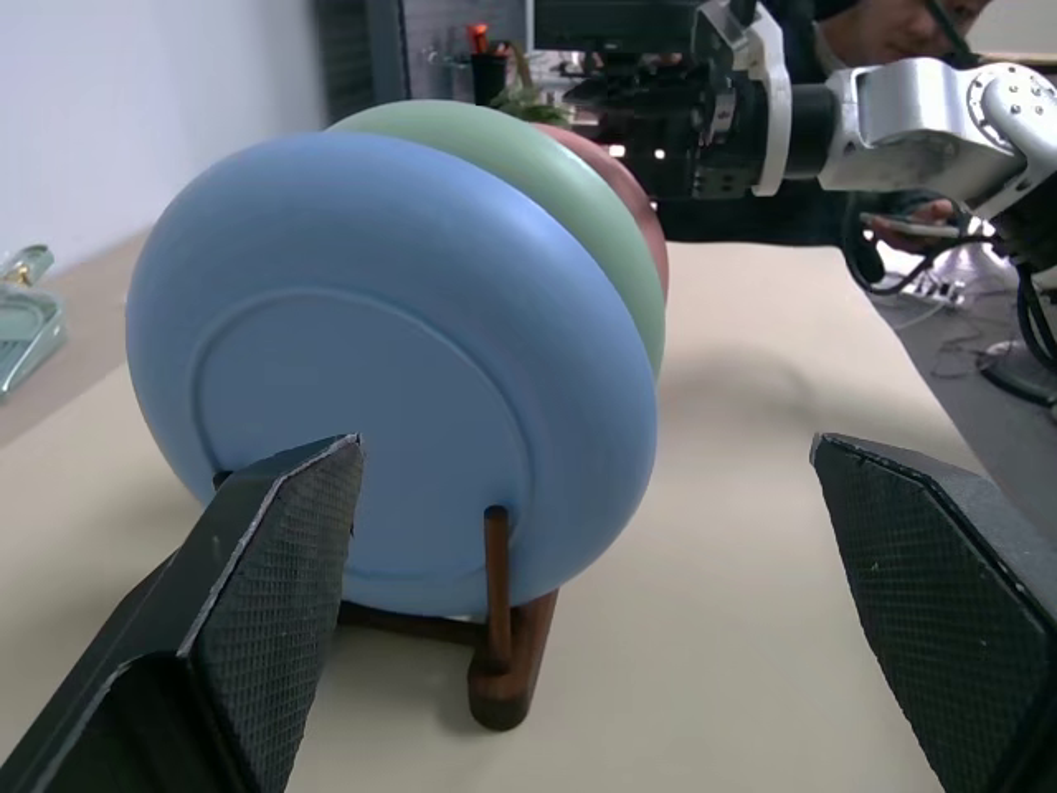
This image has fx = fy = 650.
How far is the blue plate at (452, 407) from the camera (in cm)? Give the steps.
Physical size ≈ 17.2 cm
Edges: (164, 215), (625, 522)
Size in the image = sqrt((625 - 164)^2 + (522 - 215)^2) = 554 px
Distance = focal length * physical size / size in the image = 650 * 17.2 / 554 = 20.2 cm
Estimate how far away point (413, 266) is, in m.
0.171
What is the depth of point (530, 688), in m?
0.243
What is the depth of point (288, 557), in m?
0.073
